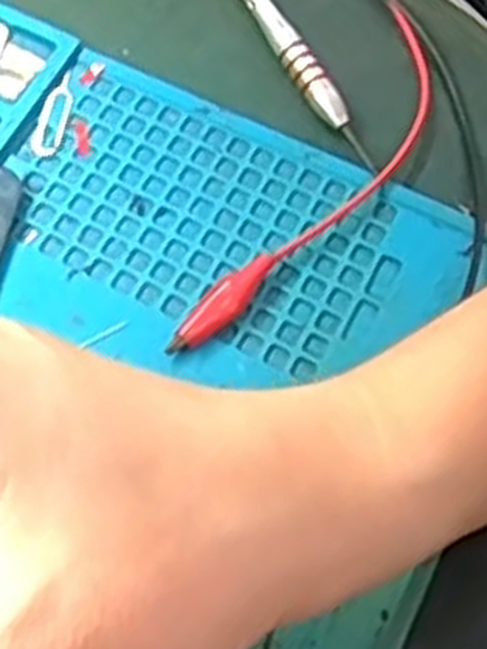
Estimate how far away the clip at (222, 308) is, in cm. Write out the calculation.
Endpoints: (171, 351), (274, 257)
True size ≈ 3.9 cm
Size in pixels = √((274 - 171)² + (351 - 257)²) = 139 px
Focal length ≈ 1130 px
Distance = focal length · true size / size in pixels = 1130 · 3.9 / 139 = 31.7 cm
